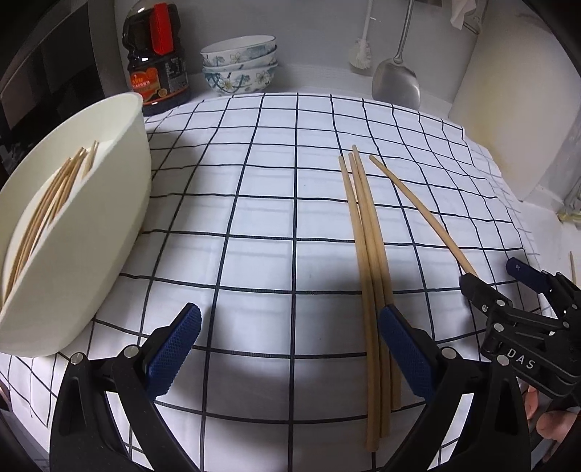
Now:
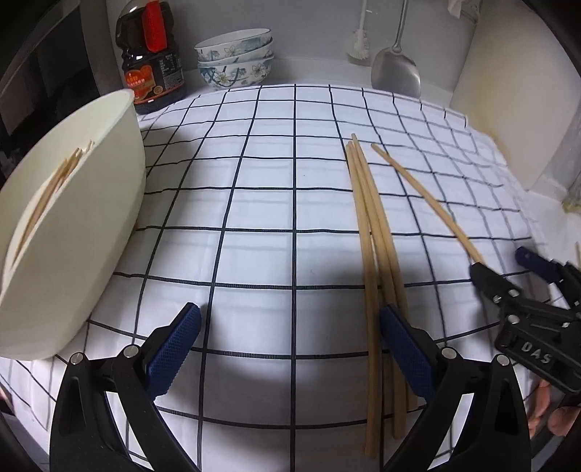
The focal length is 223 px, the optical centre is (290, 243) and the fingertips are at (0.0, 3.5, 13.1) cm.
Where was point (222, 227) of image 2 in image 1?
[226, 233]
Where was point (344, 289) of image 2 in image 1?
[342, 294]
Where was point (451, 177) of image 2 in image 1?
[446, 189]
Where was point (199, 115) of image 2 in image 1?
[203, 121]
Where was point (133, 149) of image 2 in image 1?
[140, 152]
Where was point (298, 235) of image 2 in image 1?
[298, 243]
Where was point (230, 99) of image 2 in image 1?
[233, 105]
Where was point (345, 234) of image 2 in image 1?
[342, 242]
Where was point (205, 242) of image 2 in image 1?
[209, 247]
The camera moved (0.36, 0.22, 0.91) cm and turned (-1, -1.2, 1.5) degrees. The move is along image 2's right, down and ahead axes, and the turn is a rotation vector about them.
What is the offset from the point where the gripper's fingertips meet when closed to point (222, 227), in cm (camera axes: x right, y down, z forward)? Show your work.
Same point in image 1: (226, 233)
Lens distortion: small
Without the rotation = (226, 233) rotated by (1, 1.2, -1.5) degrees = (231, 231)
Disparity in x = 231 - 222 = 9 px, too small to triangulate
Depth ~ 14.6 cm
Right of the camera ~ -4.7 cm
Down from the camera ~ -1.1 cm
From the fingertips = (right, down, depth) - fingertips = (-4.7, -1.1, 14.6) - (0.0, 3.5, 13.1) = (-4.7, -4.6, 1.5) cm
Between the fingers? no
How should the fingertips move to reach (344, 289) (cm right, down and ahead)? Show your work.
Same point in image 1: (342, 294)
Lens distortion: small
Without the rotation = (342, 294) rotated by (1, 1.2, -1.5) degrees = (348, 289)
Disparity in x = 348 - 344 = 4 px, too small to triangulate
Depth ~ 12.4 cm
Right of the camera ~ 3.1 cm
Down from the camera ~ 2.7 cm
From the fingertips = (right, down, depth) - fingertips = (3.1, 2.7, 12.4) - (0.0, 3.5, 13.1) = (3.1, -0.8, -0.7) cm
Between the fingers? maybe
